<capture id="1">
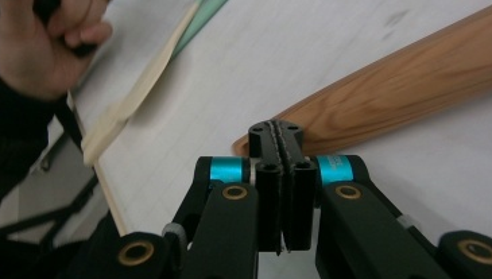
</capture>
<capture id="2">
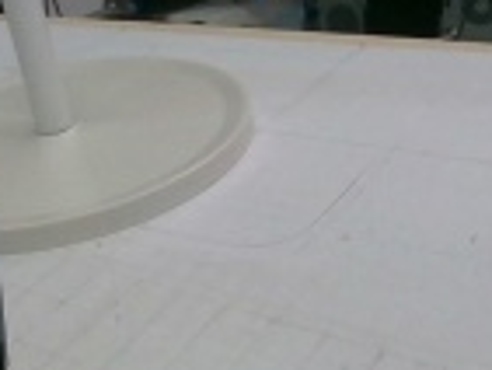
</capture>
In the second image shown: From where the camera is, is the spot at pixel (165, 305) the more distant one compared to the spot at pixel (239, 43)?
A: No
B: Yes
A

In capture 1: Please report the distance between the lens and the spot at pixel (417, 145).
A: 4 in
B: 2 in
A

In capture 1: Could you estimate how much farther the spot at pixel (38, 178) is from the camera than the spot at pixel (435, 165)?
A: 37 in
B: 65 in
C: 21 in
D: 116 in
B

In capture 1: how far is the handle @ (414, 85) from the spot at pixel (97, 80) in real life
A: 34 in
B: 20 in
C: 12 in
C

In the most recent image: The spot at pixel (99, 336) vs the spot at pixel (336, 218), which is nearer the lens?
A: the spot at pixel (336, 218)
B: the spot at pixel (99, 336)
B

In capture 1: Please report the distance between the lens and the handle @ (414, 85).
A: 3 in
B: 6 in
A

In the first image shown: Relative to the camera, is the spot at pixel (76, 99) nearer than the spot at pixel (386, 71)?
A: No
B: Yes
A

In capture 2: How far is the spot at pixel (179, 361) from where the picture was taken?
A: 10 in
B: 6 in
A

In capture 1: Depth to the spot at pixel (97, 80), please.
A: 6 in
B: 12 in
B

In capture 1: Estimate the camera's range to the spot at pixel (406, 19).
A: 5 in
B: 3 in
A

